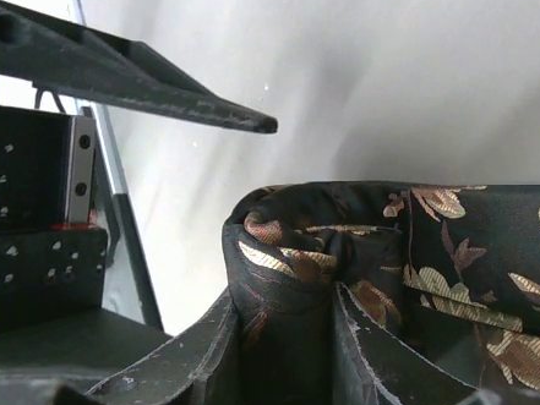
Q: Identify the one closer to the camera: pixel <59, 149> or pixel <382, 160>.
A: Pixel <382, 160>
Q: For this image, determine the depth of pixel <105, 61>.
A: 14.5 cm
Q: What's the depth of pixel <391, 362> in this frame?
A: 8.4 cm
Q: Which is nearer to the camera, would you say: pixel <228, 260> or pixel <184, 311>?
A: Pixel <228, 260>
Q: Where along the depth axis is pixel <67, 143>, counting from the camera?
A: 19.7 cm
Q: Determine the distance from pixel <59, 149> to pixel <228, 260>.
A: 11.3 cm
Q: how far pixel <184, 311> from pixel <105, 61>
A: 22.8 cm
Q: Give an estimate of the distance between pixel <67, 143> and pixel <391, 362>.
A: 16.1 cm
